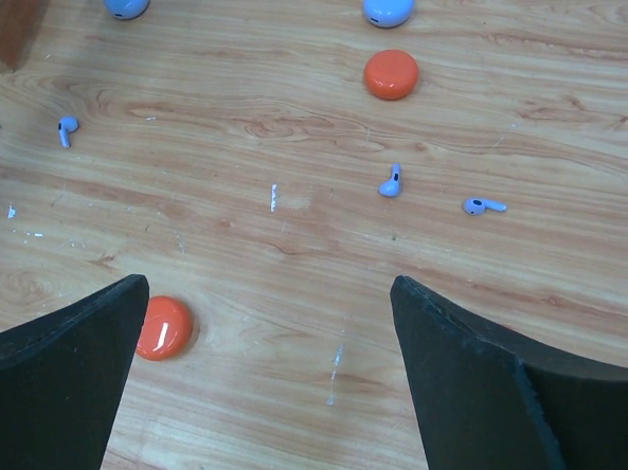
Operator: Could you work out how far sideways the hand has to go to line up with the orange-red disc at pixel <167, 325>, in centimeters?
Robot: From here, 8.3 cm to the left.
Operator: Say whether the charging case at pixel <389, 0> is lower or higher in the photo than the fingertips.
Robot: The charging case at pixel <389, 0> is higher in the photo.
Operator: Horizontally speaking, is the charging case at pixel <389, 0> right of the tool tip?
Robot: Yes.
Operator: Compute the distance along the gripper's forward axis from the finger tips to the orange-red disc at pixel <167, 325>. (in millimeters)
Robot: Close to 66 mm.
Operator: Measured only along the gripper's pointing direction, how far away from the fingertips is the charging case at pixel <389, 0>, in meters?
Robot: Roughly 0.352 m.
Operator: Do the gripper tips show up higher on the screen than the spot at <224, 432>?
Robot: Yes.
